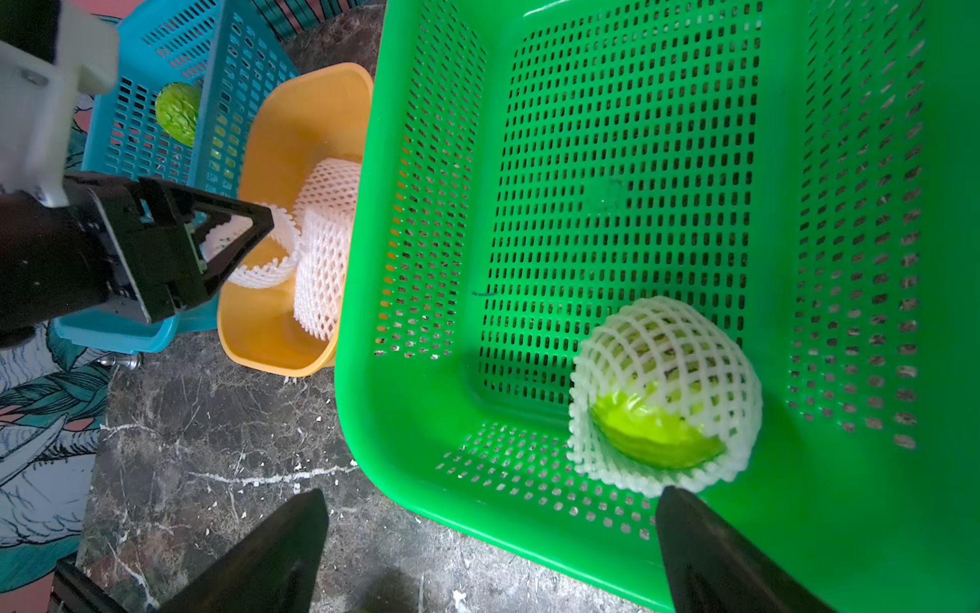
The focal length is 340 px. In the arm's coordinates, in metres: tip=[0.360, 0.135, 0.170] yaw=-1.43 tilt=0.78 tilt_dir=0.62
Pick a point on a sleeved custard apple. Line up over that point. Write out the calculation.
Sleeved custard apple: pixel (663, 372)
Spot straight below the gripper: (567, 453)
Offset right in the picture: about 0.049 m
Offset up in the picture: about 0.038 m
Picture right, in the arm's axes = (cos(yaw), sin(yaw)) = (cos(-1.43), sin(-1.43)) = (0.140, -0.990)
Picture up, in the arm's axes = (-sin(yaw), cos(yaw)) = (0.990, 0.140)
Move = offset right * picture right + offset up * picture up = 0.049 * (0.140, -0.990) + 0.038 * (0.990, 0.140) = (0.044, -0.043) m
New position = tip + move = (0.360, 0.135) + (0.044, -0.043) = (0.404, 0.092) m
Length of the move = sqrt(0.044^2 + (-0.043)^2) = 0.062 m
Lined up before the move (within 0.02 m)? 0.062 >= 0.02, so no
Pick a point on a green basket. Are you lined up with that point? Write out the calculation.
Green basket: pixel (636, 159)
Spot straight below the gripper: (567, 453)
Offset right in the picture: about 0.048 m
Offset up in the picture: about 0.176 m
Picture right, in the arm's axes = (cos(yaw), sin(yaw)) = (cos(-1.43), sin(-1.43)) = (0.140, -0.990)
Picture up, in the arm's axes = (-sin(yaw), cos(yaw)) = (0.990, 0.140)
Move = offset right * picture right + offset up * picture up = 0.048 * (0.140, -0.990) + 0.176 * (0.990, 0.140) = (0.181, -0.023) m
New position = tip + move = (0.360, 0.135) + (0.181, -0.023) = (0.541, 0.112) m
Length of the move = sqrt(0.181^2 + (-0.023)^2) = 0.182 m
Lined up (within 0.02 m)? 0.182 >= 0.02, so no
